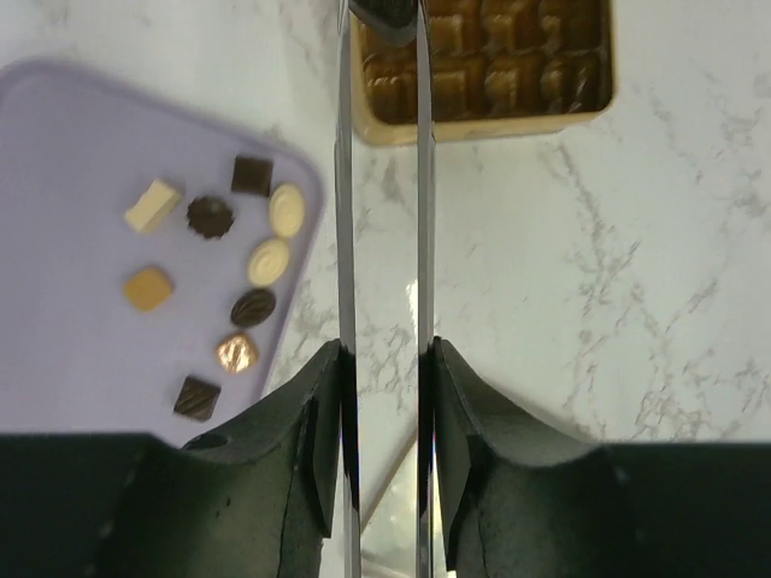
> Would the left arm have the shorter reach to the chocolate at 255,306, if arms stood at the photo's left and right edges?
yes
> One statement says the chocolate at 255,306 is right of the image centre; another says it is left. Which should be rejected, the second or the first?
the first
